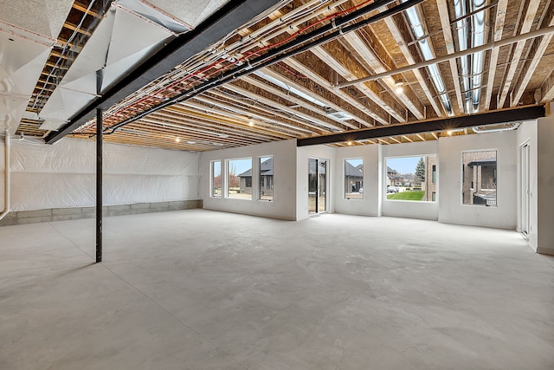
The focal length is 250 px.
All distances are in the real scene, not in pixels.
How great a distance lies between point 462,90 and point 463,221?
433 cm

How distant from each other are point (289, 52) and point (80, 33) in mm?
1875

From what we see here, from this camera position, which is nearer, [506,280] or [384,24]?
[384,24]

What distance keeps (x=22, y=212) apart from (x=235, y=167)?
258 inches

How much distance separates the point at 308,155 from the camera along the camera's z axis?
772cm

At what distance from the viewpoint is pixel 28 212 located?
22.1 feet

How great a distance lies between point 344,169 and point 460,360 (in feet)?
24.4

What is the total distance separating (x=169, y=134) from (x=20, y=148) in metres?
3.93

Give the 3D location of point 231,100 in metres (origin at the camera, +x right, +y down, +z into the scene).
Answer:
(-0.75, -1.41, 4.08)

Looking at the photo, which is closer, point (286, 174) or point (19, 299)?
point (19, 299)

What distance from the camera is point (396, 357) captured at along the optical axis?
166 centimetres

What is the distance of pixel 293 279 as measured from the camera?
294 cm

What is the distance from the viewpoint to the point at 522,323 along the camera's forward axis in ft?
6.70

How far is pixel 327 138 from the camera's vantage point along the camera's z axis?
21.8 ft

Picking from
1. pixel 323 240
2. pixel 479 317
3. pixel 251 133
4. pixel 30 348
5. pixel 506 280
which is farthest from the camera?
pixel 251 133

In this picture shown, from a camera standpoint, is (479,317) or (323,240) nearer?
(479,317)

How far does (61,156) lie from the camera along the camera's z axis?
7180 mm

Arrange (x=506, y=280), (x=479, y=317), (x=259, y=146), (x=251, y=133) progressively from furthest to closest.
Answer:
(x=259, y=146), (x=251, y=133), (x=506, y=280), (x=479, y=317)

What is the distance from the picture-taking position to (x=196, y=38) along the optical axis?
1.83 meters

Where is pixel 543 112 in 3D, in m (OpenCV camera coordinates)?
(4.38, -1.20, 4.04)

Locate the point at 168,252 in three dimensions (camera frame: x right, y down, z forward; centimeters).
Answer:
(-180, 112, 406)

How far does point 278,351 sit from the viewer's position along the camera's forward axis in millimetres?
1704

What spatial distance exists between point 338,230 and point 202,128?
13.4ft
